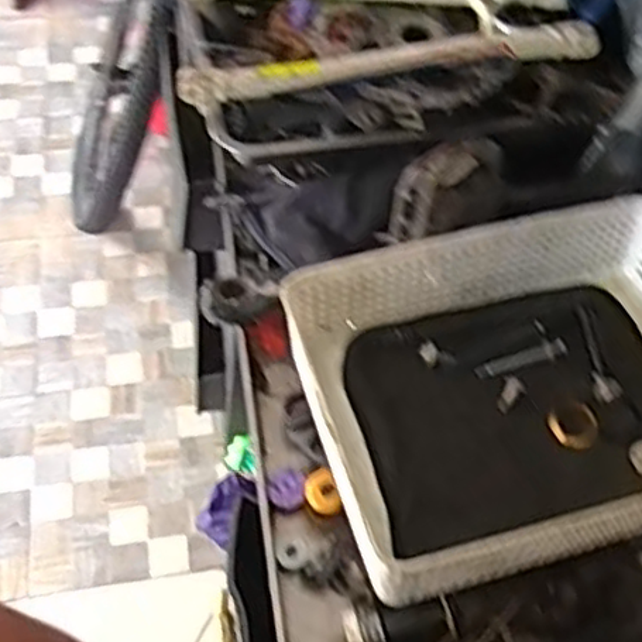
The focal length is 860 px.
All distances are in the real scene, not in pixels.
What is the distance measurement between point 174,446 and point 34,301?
17.77 inches

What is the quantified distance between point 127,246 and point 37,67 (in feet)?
2.00

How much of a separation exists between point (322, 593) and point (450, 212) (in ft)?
1.06

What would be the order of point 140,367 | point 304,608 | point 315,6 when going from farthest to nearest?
point 140,367 → point 315,6 → point 304,608

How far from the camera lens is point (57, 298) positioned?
5.910 feet

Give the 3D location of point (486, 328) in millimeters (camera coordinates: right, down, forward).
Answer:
(136, 6, 706)

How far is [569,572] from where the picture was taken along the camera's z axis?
0.64 m

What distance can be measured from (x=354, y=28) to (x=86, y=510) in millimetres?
1046

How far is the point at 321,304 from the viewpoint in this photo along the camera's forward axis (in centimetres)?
68.3

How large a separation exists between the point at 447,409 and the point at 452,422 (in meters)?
0.01

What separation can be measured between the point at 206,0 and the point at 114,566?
101.4cm

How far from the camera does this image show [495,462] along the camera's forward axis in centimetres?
65.3

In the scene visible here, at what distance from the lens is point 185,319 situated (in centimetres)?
177.0

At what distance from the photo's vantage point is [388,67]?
763 mm

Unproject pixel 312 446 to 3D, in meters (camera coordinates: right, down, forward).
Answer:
(-0.006, 0.098, 0.678)

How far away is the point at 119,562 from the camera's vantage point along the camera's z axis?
4.941 ft

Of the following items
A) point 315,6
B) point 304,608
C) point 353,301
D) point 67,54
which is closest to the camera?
point 304,608

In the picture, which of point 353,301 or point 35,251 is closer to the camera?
point 353,301

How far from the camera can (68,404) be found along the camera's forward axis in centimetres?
166.5

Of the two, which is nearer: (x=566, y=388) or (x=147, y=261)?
(x=566, y=388)

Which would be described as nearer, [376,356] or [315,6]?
[376,356]

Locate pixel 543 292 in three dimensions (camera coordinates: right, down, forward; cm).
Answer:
(19.3, -2.4, 74.0)

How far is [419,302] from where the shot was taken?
2.355ft
